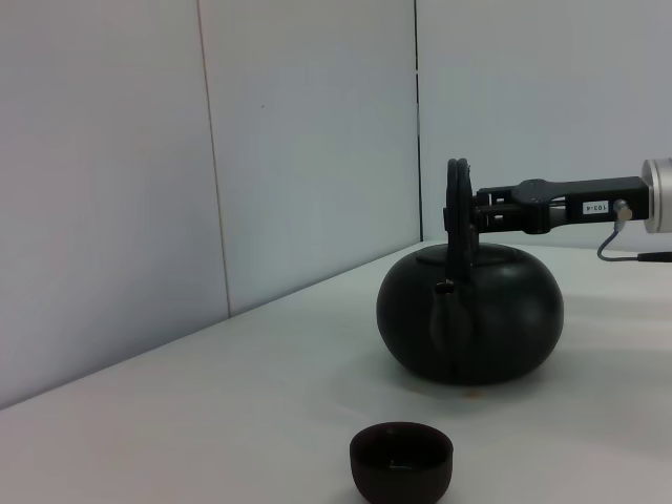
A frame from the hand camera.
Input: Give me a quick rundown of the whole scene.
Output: A round black teapot sits on a white surface with its spout toward the camera, and a small dark cup stands in front of it. A black gripper reaches in from the right to the teapot's handle. Plain white panels with visible seams stand behind.
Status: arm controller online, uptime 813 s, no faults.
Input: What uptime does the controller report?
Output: The controller reports an uptime of 813 s.
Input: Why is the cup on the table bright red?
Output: It isn't red; the cup is dark, nearly black.
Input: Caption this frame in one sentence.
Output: A black gripper on a robot arm is at the handle of a round black teapot on a white table, with a small dark cup in front.
Input: Which one is more in the foreground, the point at x=521, y=364 or the teacup at x=401, y=460?
Output: The teacup at x=401, y=460.
